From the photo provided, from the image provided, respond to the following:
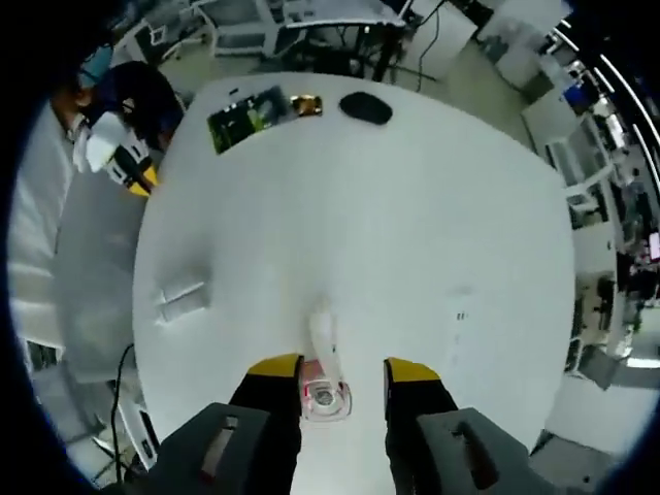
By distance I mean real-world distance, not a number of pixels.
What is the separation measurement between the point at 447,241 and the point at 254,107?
17.04 inches

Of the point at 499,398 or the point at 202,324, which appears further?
the point at 499,398

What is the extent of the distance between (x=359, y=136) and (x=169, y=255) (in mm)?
380

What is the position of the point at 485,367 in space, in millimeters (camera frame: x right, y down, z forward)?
(276, 215, 322)

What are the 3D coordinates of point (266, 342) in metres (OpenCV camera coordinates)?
(-0.111, 0.122, 0.283)

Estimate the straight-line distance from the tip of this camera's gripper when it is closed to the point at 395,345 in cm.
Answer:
20.5

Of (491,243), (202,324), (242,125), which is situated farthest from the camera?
(491,243)

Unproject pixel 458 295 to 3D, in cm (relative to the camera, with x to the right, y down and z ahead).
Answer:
(19.2, 6.3, 32.8)

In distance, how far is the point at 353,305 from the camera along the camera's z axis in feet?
1.000

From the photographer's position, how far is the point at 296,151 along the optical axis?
0.321m

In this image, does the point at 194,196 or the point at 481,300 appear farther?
the point at 481,300

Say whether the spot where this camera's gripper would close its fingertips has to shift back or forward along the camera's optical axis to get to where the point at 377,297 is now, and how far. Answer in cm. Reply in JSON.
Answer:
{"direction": "forward", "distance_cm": 18.3}

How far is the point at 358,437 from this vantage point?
10.95 inches

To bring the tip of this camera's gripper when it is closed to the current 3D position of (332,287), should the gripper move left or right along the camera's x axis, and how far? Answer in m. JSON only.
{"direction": "left", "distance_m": 0.027}

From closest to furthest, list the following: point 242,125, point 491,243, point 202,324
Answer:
1. point 202,324
2. point 242,125
3. point 491,243

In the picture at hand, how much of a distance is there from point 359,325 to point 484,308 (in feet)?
0.774

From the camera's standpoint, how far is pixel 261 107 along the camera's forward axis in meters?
0.323

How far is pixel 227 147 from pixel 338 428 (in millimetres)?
510

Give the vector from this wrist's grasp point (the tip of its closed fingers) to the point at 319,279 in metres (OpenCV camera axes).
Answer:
(-0.046, -0.024, 0.176)

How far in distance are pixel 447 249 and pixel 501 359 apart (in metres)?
0.273

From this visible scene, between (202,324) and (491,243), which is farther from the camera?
(491,243)

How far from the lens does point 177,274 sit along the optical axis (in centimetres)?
27.4

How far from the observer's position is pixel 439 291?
0.324 metres

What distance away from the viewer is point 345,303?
0.997 ft

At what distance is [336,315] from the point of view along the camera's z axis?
30.0 centimetres

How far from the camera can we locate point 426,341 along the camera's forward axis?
313 millimetres

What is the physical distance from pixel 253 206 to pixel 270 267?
9.7cm
